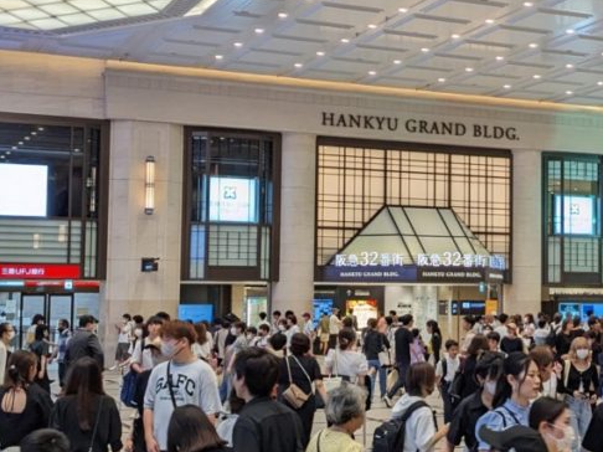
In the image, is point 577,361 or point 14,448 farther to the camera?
point 577,361

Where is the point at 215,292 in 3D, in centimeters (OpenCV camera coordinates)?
(-248, 193, 3089)

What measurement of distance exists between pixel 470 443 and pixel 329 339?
17.8 metres

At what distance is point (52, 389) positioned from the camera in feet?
59.4

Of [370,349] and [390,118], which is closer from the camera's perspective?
[370,349]

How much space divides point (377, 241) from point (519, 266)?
5032 millimetres

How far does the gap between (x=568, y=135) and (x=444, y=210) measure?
500cm

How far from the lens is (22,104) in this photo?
91.5 ft

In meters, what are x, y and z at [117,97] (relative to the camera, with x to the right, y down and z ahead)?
(-4.90, -3.44, 28.60)

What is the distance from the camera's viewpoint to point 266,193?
30.5m

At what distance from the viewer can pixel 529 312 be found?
32.3 metres

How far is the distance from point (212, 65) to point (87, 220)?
5.35 m

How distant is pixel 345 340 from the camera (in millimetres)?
14521

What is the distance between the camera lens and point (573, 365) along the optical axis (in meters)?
10.7

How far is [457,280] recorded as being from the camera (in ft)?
102

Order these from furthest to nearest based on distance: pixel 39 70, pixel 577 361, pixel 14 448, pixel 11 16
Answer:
pixel 39 70, pixel 11 16, pixel 577 361, pixel 14 448

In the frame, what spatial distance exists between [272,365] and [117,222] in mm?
24086

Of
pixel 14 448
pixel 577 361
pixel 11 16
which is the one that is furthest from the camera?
pixel 11 16

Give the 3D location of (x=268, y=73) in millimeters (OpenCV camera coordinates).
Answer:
(-897, -4235, 29376)

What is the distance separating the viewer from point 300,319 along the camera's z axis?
3014 cm

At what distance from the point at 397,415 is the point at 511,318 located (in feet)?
54.7

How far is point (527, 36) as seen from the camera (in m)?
24.1

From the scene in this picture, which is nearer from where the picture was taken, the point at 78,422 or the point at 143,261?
the point at 78,422
